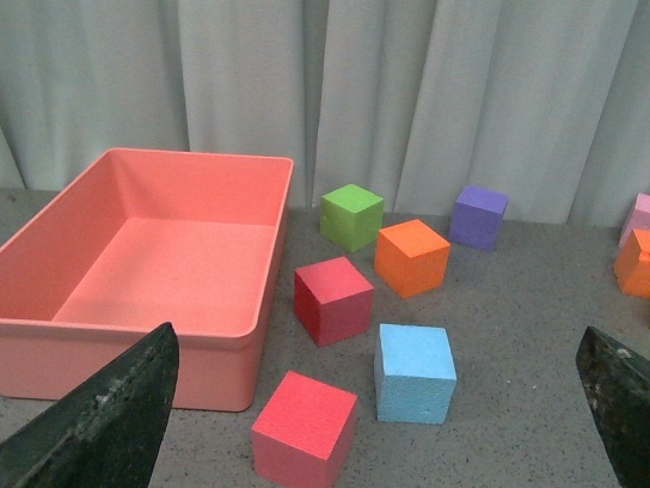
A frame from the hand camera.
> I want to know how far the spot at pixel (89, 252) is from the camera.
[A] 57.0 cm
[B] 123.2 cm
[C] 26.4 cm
[A]
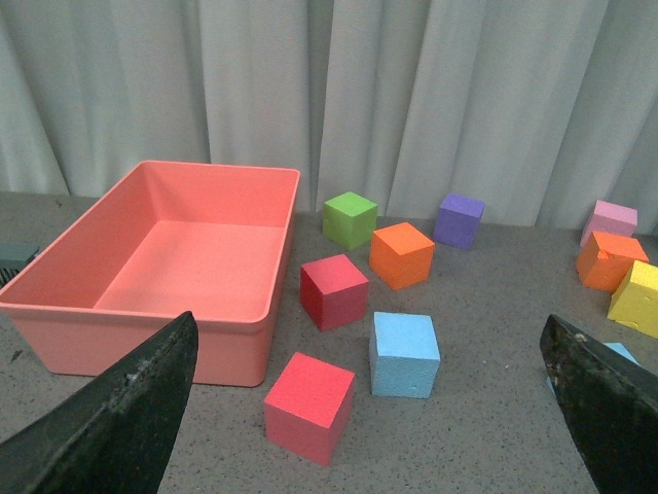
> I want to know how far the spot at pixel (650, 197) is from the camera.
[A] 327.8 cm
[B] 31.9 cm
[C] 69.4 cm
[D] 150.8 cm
[C]
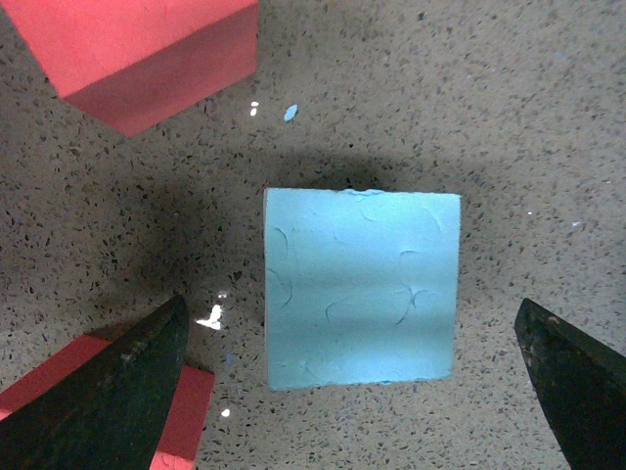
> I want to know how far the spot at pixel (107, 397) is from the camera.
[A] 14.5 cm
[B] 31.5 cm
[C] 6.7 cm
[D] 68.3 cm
[C]
